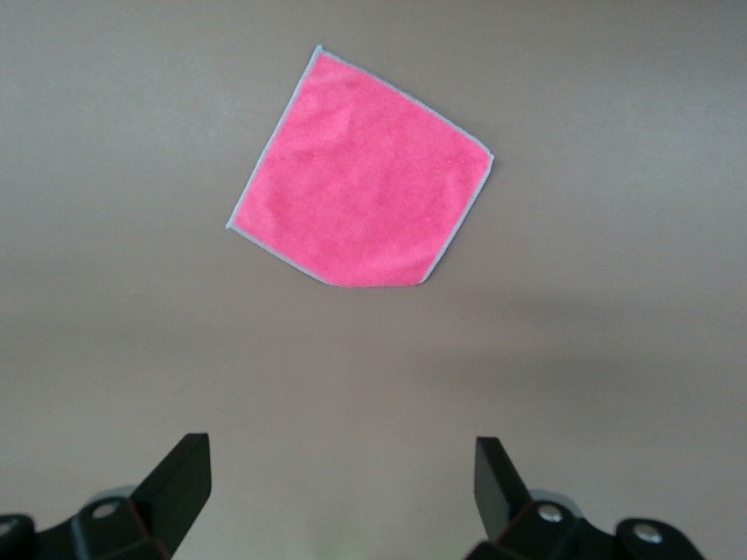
Q: I need to know whether the towel @ (364,186) is less than 0.2 m from the hand's fingertips.
A: nope
